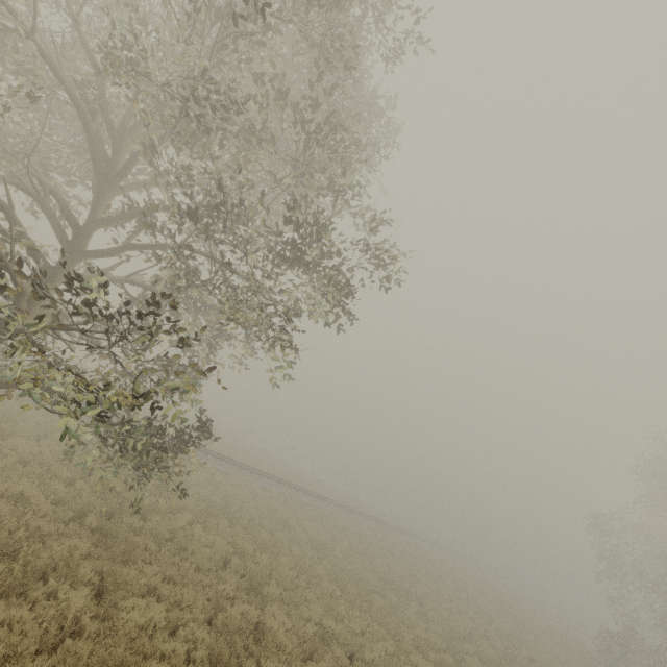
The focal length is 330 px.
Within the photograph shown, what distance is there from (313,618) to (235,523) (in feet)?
18.0

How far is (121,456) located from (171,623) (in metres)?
4.06

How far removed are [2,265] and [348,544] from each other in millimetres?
22281

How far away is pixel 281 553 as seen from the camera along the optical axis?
15.0m

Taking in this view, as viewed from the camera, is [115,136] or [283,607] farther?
[283,607]

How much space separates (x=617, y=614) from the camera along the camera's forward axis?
24.2 m

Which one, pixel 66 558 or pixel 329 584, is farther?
pixel 329 584

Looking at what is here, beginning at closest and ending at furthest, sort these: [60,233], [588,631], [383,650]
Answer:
[60,233] < [383,650] < [588,631]

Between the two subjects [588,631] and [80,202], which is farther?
[588,631]

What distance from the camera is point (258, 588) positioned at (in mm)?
10562

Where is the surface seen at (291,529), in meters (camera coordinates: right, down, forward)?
(-2.34, 10.88, 18.47)

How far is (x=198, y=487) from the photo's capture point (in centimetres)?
1734

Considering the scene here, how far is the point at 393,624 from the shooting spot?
1246cm

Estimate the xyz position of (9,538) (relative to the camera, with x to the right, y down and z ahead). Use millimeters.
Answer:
(-7073, 4476, 7289)

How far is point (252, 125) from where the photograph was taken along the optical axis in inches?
295

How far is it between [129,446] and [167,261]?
4.76 metres

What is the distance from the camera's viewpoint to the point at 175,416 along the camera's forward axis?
5348 mm

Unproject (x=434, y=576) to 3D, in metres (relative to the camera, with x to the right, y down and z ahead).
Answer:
(7.79, 18.85, 25.83)

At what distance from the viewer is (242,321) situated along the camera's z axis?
6852 millimetres

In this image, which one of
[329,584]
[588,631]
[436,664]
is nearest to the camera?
[436,664]

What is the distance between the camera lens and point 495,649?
15844mm
